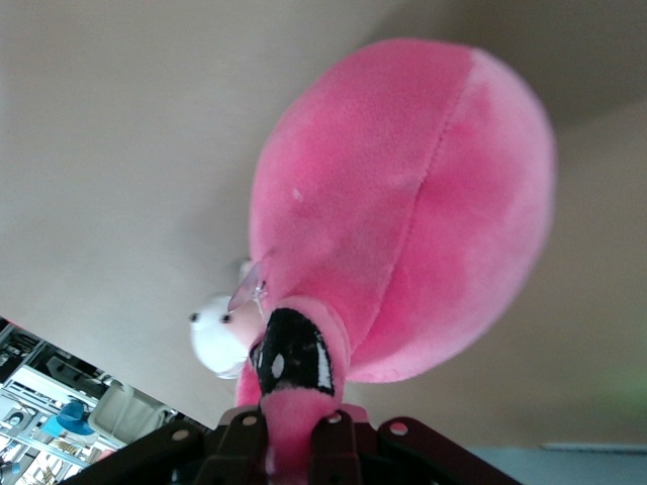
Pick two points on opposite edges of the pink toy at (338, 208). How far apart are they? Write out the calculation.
Real size ≈ 12.3 cm
Edges: (274, 129), (456, 352)
Apparent size = sqrt((456 - 274)^2 + (352 - 129)^2) = 288 px
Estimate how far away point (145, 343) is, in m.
1.082
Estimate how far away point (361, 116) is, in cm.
14.7
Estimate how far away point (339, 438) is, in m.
0.106
